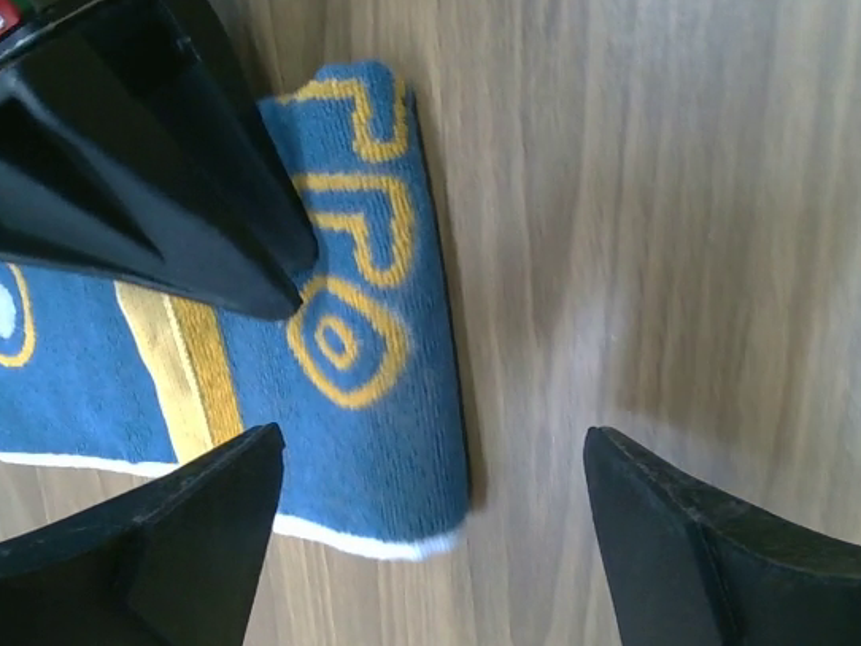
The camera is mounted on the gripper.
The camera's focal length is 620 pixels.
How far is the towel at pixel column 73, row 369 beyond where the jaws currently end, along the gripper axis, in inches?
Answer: 3.2
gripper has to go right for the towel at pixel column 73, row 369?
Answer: No.
